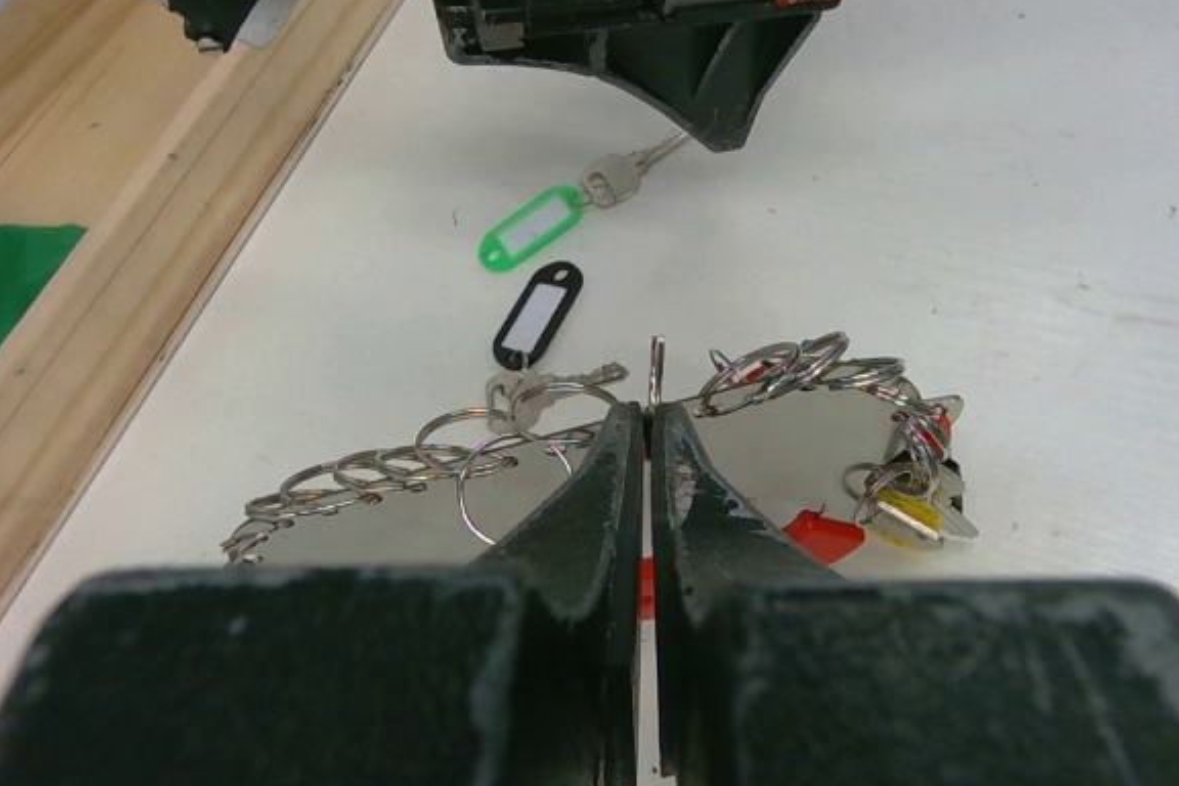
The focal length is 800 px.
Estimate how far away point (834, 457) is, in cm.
18.6
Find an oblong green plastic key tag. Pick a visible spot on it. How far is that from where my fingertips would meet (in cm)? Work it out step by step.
Where the fingertips would meet: pixel (648, 419), depth ≈ 14.9 cm
Oblong green plastic key tag: pixel (510, 244), depth ≈ 32.2 cm
Ahead = object depth - fingertip depth = 32.2 - 14.9 = 17.3 cm
Right of the fingertips ≈ -5.8 cm
Down from the fingertips ≈ -4.8 cm
Total distance = sqrt(ahead^2 + right^2 + down^2) = sqrt(17.3^2 + (-5.8)^2 + (-4.8)^2) = 18.9 cm
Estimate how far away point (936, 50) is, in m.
0.313
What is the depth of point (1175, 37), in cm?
28.4
